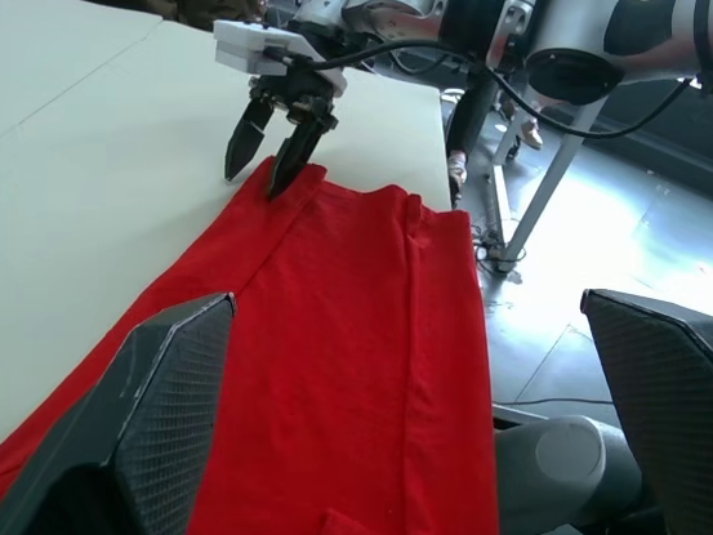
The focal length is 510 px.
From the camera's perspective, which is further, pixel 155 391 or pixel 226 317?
pixel 226 317

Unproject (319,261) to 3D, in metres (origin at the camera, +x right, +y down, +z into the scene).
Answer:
(-0.027, -0.005, 0.365)

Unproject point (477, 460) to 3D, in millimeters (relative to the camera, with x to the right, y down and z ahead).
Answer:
(65, 105, 273)

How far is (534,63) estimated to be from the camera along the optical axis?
0.351m

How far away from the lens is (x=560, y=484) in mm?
409

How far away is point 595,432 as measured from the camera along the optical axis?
41.5cm

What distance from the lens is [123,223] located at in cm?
35.2

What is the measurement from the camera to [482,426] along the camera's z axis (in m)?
0.291

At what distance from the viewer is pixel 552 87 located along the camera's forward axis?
14.23 inches

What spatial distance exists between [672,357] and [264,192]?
14.48 inches

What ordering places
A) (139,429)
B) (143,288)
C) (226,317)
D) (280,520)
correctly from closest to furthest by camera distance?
(139,429)
(226,317)
(280,520)
(143,288)

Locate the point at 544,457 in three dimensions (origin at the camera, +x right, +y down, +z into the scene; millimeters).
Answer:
(159, 161, 427)

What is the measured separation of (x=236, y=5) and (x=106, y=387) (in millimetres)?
990

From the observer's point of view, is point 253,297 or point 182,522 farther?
point 253,297

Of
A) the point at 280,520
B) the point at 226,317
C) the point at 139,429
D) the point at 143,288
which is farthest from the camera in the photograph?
the point at 143,288

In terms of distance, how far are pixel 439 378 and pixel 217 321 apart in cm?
23.7

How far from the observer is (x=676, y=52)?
1.002 ft

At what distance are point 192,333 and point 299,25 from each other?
346 millimetres

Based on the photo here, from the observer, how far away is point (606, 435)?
416 millimetres

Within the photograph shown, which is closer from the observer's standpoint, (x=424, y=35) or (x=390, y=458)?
(x=390, y=458)

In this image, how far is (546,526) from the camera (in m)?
0.431

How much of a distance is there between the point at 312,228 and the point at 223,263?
8.2 cm

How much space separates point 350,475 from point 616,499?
0.880 feet
